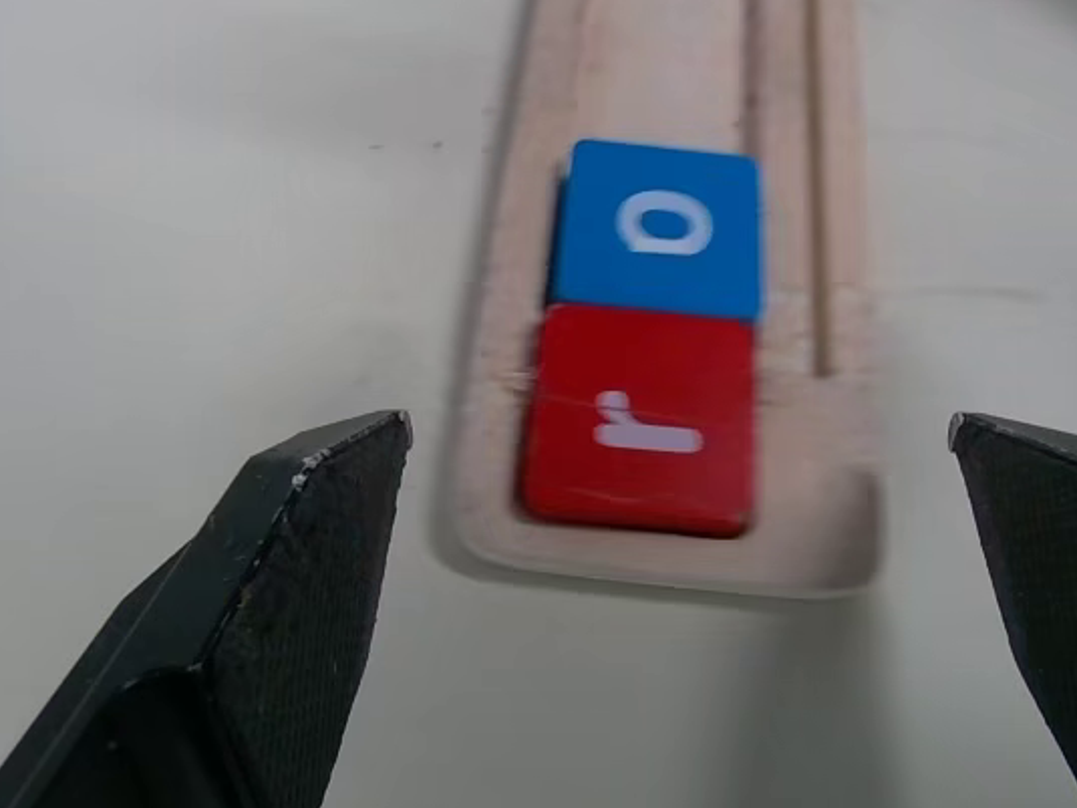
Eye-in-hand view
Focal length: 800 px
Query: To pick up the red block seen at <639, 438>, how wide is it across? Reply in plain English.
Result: It's about 3.0 cm across.
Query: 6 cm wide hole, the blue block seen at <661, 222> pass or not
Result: Yes.
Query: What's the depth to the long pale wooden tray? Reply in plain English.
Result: That's 14.5 cm.
